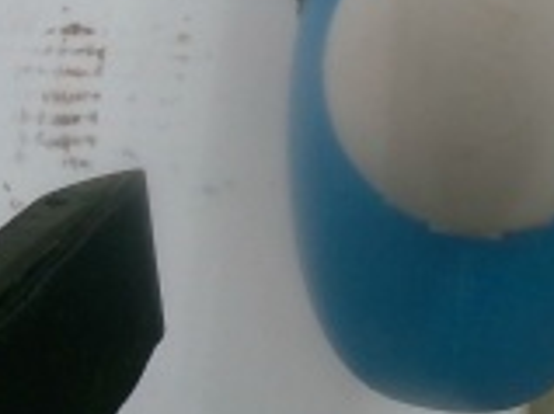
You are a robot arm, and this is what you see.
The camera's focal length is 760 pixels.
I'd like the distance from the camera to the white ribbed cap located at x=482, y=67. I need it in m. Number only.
0.070
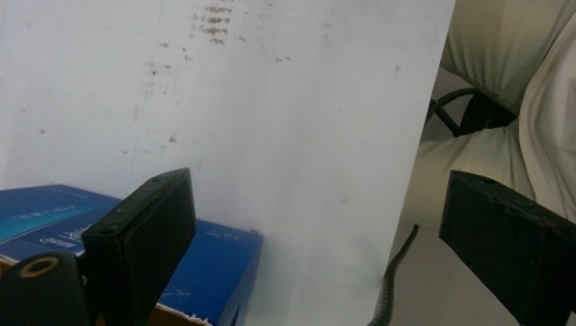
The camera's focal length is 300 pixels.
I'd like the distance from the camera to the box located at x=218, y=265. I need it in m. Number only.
0.235
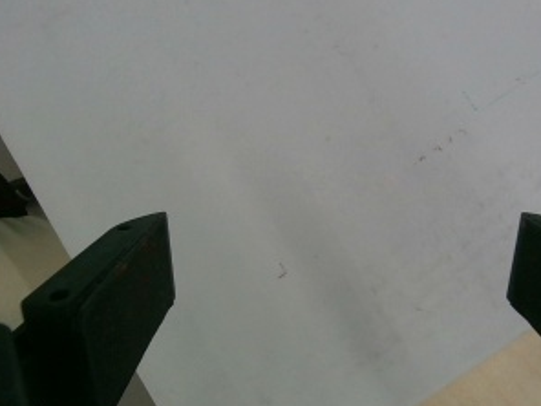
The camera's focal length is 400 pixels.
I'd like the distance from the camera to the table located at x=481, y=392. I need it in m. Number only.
0.209
